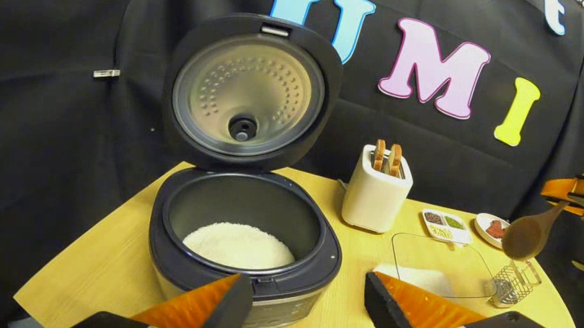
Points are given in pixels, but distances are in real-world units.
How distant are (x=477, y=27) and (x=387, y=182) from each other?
0.697m

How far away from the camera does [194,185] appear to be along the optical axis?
0.347m

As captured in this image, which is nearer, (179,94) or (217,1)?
(179,94)

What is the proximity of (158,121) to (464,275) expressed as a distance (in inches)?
40.35

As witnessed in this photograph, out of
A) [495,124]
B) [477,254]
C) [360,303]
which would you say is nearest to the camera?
[360,303]

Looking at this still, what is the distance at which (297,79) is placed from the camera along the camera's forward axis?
0.328 meters

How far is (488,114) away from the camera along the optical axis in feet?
2.281

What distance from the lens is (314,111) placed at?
0.367 m

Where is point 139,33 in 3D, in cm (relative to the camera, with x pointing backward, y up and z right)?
(-66.1, 48.8, -52.2)

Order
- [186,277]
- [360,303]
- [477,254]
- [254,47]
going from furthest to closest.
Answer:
[477,254], [360,303], [254,47], [186,277]

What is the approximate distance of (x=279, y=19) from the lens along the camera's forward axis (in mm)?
253

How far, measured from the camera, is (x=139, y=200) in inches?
18.80

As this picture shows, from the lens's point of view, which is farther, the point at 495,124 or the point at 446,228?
the point at 495,124

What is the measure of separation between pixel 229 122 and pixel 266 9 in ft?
1.810

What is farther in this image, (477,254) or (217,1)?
(217,1)

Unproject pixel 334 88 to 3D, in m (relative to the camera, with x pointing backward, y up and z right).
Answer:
(-0.331, 0.114, 0.055)

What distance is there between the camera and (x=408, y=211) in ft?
2.322

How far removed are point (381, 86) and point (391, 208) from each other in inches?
16.41

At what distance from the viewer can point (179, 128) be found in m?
0.332

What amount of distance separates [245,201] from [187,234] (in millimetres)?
111

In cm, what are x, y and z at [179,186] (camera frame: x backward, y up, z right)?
(-32.6, -3.4, -15.2)

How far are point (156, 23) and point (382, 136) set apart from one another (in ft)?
2.833

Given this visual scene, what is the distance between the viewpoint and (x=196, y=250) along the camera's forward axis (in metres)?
0.333
